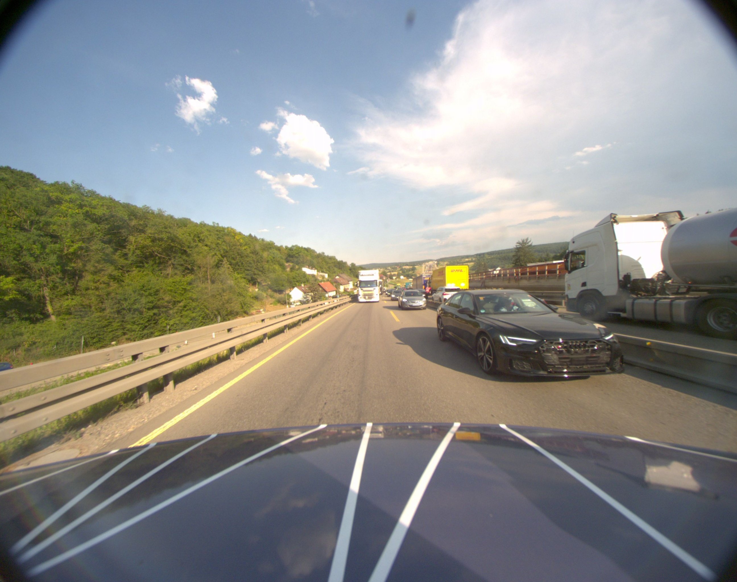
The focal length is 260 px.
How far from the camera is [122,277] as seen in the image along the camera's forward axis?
4859 cm

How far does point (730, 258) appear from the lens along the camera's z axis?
624 centimetres

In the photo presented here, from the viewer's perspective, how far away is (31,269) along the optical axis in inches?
1465

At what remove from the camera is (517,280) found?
32177 mm

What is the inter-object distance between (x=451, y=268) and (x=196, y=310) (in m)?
49.0

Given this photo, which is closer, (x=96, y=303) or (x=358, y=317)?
(x=358, y=317)

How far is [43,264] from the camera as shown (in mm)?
35785

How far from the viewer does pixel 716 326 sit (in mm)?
6547

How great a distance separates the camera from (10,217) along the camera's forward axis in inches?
1355

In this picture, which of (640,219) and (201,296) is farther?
(201,296)

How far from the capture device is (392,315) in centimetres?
1599

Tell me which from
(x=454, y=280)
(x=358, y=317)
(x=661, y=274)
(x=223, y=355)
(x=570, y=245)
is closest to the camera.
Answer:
(x=223, y=355)

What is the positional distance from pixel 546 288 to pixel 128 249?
244 ft

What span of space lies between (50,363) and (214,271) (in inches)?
1488

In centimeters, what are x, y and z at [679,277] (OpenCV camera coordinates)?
(879, -47, 736)

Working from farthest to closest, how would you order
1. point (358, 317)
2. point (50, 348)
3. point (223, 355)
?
1. point (50, 348)
2. point (358, 317)
3. point (223, 355)

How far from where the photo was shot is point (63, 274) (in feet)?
126

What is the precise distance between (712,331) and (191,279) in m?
62.5

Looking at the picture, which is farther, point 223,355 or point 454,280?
point 454,280

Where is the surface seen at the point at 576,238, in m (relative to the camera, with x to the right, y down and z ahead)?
(8.46, -2.27, 10.60)

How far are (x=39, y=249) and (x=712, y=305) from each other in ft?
207

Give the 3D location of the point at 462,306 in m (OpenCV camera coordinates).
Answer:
(2.62, 0.36, 7.36)

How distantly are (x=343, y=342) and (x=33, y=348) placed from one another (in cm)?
5061
